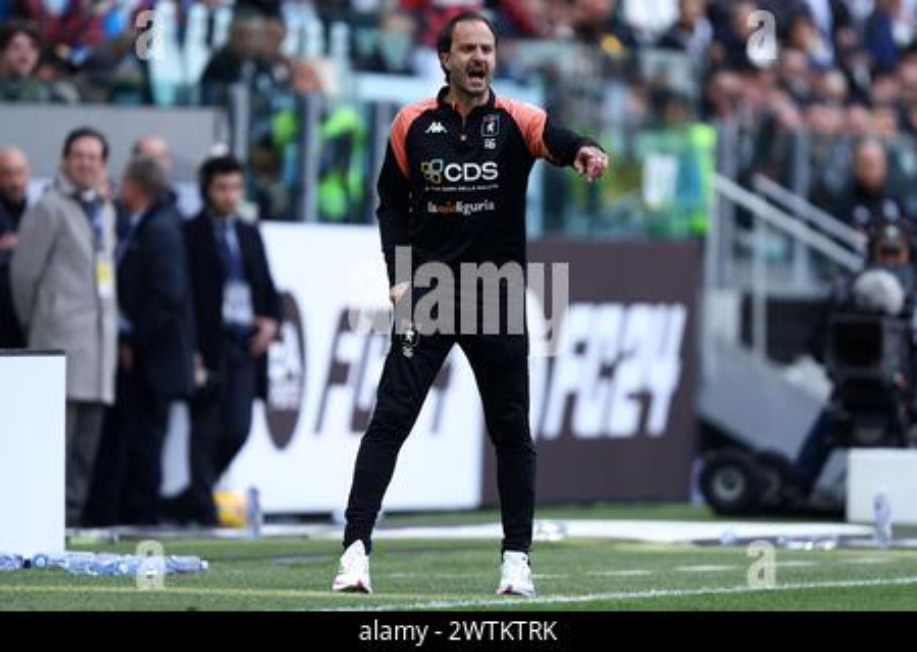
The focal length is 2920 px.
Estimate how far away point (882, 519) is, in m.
16.031
